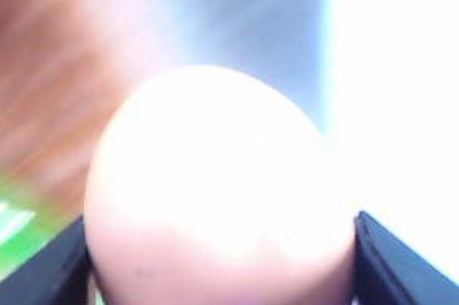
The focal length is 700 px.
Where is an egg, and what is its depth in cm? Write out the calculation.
Pixel: (220, 213)
Edges: (94, 264), (349, 200)
Span in pixels = √((349 − 94)² + (264 − 200)²) = 263 px
True span ≈ 3.8 cm
Distance from the camera = focal length × true span ÷ span in pixels = 700 × 3.8 ÷ 263 = 10.1 cm
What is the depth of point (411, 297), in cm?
9.4
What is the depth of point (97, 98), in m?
0.251
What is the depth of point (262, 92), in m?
0.108
